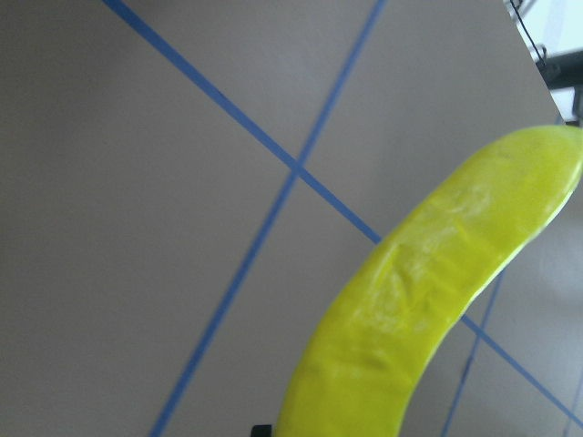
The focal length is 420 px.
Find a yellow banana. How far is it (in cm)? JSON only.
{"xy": [375, 340], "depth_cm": 16.5}
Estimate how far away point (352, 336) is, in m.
0.166
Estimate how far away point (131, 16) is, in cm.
32.8
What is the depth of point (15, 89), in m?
0.289
